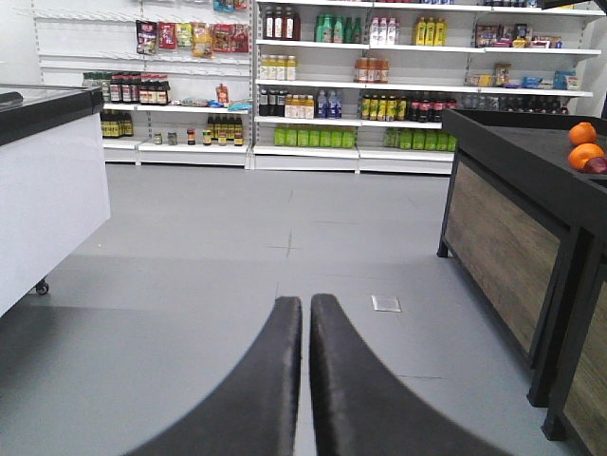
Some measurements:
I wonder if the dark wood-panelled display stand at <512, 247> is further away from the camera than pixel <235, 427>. Yes
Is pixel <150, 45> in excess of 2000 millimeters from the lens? Yes
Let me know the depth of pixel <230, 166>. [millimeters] 4001 millimeters
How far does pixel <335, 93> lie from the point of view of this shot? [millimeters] 3954 millimeters
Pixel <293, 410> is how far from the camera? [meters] 0.072 meters
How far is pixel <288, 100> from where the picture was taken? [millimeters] 3874 millimeters
